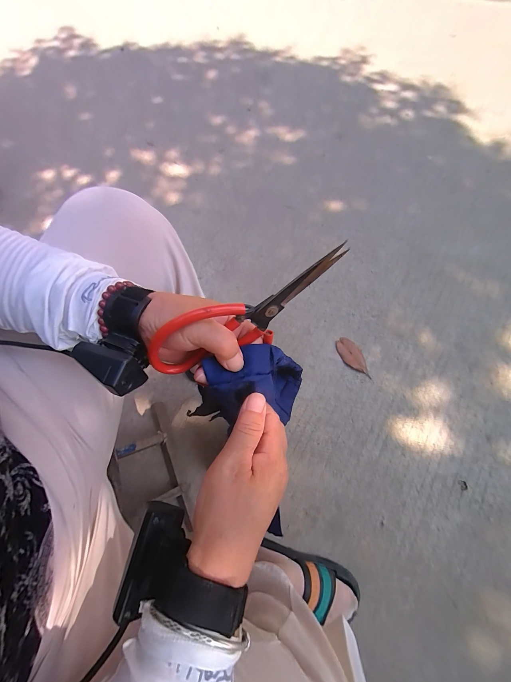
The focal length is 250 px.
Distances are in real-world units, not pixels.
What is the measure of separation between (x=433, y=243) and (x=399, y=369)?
1.579 ft

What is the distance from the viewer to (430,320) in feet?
2.54

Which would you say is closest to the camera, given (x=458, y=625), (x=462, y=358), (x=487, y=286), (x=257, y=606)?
(x=257, y=606)

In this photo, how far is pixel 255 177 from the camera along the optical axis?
103.0cm

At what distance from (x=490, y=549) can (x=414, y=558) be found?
0.17m

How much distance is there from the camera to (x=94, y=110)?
1.30 meters

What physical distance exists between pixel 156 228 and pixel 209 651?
0.39 m

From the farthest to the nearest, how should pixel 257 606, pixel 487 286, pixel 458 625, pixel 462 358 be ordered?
pixel 487 286, pixel 462 358, pixel 458 625, pixel 257 606

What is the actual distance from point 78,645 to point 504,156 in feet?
5.52

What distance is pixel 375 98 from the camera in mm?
1186

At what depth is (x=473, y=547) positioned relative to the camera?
1.927 feet

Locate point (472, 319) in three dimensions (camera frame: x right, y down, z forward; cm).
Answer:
(66.2, -6.5, 77.9)

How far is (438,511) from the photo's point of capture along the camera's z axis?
0.61 meters

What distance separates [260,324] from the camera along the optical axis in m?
0.23

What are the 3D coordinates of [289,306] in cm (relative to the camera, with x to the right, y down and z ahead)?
(10.8, -11.0, 81.4)

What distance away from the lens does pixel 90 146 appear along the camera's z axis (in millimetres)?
1184

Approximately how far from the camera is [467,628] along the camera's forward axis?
53.8 centimetres

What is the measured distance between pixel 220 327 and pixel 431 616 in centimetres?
80.3

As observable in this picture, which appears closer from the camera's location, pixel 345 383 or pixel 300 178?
pixel 345 383

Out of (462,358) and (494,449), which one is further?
(462,358)

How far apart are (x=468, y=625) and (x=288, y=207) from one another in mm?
1227

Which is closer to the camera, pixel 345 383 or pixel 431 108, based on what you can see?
pixel 345 383

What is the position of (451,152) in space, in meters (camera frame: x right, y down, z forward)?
(0.748, -0.718, 0.975)
